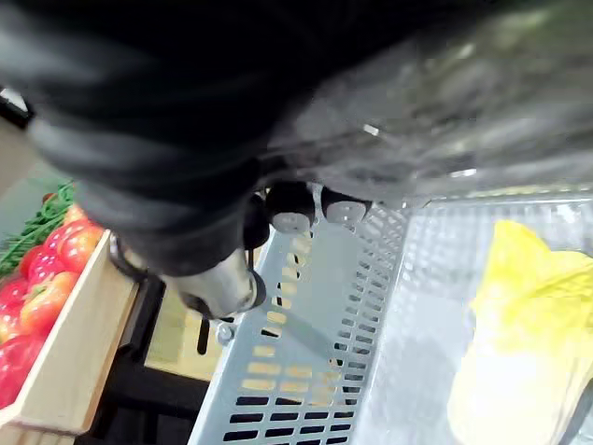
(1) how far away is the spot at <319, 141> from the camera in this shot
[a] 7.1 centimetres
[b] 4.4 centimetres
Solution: [a]
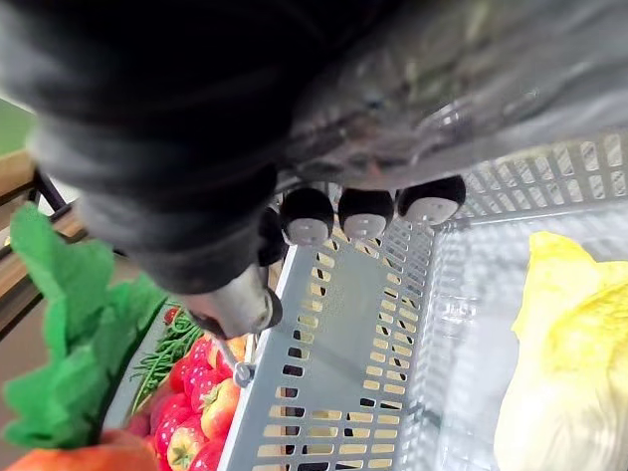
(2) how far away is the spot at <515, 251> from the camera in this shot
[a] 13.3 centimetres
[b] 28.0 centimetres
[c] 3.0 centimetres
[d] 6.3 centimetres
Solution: [b]
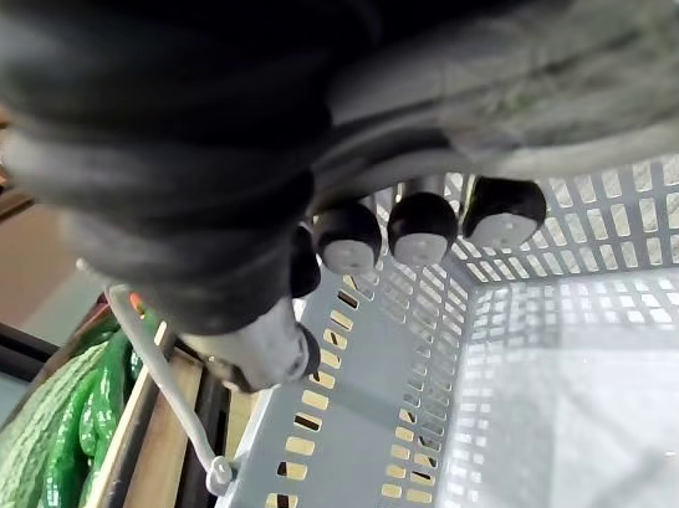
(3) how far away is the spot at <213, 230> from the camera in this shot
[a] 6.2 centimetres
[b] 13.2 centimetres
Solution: [a]
